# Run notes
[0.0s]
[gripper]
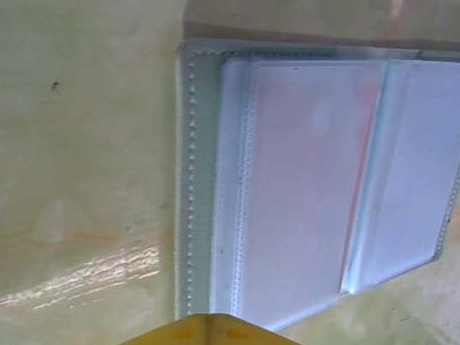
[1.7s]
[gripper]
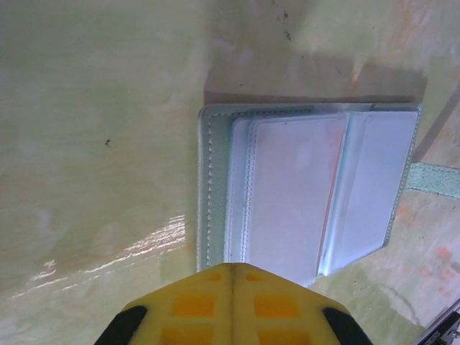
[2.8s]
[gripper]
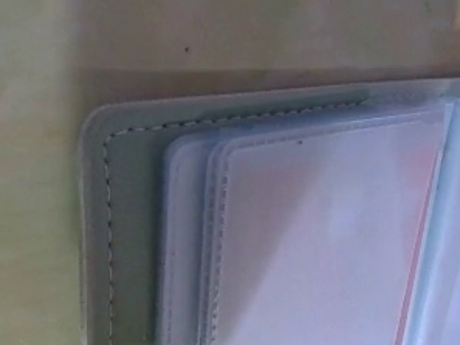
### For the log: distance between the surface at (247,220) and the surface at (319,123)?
21 mm

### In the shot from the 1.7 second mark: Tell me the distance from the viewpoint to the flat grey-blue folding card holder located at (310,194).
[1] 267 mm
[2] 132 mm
[2]

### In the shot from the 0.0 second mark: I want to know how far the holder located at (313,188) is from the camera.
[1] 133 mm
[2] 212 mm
[1]

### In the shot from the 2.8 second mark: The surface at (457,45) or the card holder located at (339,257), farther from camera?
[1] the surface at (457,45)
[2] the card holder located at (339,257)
[1]

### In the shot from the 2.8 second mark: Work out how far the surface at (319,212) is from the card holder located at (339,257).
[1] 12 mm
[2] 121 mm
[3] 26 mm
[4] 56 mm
[1]

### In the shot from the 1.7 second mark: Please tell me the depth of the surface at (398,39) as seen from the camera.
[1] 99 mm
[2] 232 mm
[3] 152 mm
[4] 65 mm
[3]

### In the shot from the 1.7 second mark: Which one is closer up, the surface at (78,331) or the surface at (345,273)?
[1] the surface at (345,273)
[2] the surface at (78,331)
[2]

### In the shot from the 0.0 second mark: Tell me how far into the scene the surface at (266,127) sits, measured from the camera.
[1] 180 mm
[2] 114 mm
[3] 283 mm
[2]

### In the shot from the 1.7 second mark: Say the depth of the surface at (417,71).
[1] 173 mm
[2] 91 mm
[1]

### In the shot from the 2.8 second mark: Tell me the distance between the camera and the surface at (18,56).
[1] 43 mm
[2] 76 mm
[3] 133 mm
[2]

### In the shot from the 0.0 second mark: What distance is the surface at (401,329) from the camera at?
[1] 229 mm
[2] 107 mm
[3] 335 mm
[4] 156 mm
[1]

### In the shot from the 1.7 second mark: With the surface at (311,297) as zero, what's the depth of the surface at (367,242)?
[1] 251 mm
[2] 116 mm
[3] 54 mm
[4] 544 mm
[2]

